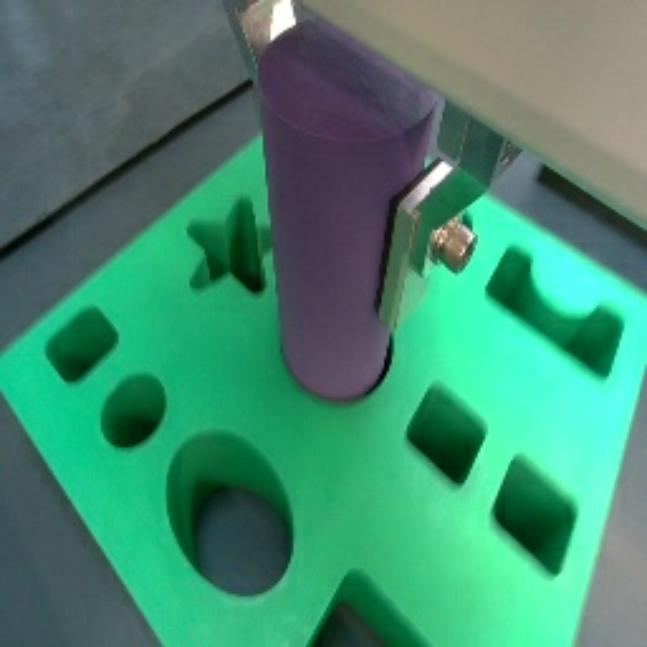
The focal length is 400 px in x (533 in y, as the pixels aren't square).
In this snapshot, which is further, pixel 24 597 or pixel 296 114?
pixel 24 597

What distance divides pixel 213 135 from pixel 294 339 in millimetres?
243

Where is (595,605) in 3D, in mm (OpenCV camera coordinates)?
(128, 96, 180)

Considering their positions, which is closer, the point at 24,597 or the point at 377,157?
the point at 377,157

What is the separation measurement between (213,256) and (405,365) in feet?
0.395

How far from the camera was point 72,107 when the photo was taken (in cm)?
29.0

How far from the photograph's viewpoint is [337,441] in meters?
0.161

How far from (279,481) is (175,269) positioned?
0.329 feet

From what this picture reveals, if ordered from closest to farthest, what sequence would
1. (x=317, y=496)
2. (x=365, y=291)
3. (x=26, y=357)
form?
(x=365, y=291)
(x=317, y=496)
(x=26, y=357)

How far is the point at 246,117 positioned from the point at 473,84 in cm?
32.5

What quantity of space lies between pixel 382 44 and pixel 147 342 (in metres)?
0.149

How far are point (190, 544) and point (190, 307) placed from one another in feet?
0.270

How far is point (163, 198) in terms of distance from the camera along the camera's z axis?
0.301 meters

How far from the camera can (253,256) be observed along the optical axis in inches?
9.66

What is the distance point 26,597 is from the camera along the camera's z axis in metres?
0.176

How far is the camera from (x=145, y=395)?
18.1 centimetres

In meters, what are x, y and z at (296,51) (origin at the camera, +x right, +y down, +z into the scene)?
(-0.005, -0.057, 0.110)

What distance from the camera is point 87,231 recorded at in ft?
0.929

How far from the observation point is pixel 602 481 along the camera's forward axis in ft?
0.515

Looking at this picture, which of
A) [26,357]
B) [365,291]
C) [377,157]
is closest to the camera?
[377,157]

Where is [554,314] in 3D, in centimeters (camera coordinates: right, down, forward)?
(12.2, -0.4, 20.0)

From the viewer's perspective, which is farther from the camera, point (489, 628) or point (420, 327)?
point (420, 327)

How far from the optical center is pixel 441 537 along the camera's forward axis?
14.5 cm
